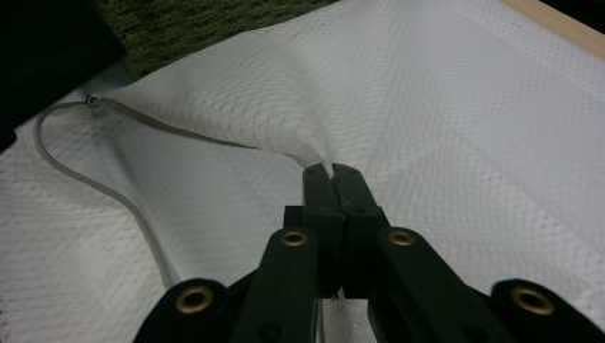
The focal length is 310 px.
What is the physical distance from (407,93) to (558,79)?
14.6cm

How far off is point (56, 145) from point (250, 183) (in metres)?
0.144

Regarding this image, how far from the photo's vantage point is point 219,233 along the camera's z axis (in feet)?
0.631

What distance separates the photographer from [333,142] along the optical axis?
0.762ft

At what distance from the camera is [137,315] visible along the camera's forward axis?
0.167 meters

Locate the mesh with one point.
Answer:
(428, 107)

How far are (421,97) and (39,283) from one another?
29.1 cm

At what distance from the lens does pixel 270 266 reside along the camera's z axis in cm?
6.5

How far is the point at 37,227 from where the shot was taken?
7.47 inches

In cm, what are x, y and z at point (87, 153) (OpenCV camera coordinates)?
(-15.2, -1.2, 21.9)

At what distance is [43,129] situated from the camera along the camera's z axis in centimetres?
22.7

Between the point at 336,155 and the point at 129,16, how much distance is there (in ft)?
0.572

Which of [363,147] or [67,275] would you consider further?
[363,147]

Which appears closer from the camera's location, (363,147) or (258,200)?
(258,200)

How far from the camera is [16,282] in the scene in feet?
0.567

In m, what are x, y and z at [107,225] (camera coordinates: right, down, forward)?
(-0.121, 0.034, 0.193)

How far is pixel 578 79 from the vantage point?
27.9cm

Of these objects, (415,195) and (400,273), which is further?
(415,195)
